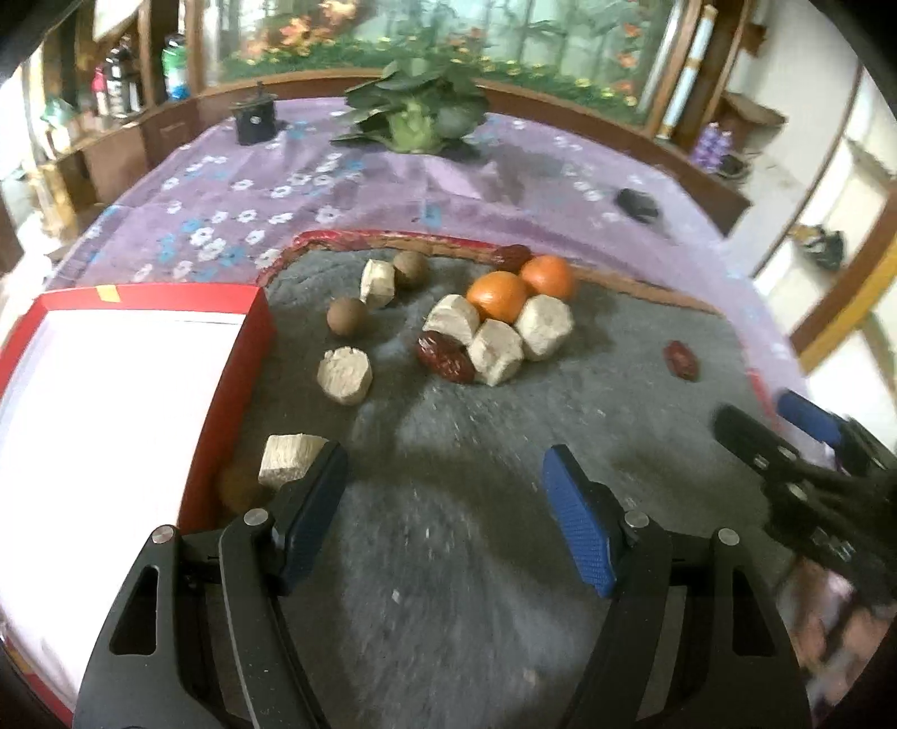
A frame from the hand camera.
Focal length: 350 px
If a person carried the brown round fruit at (347,314) to the purple flowered cloth at (219,208), would they be moving it farther from the camera or closer to the camera? farther
Is the brown round fruit at (347,314) thinner than 1 cm in width? no
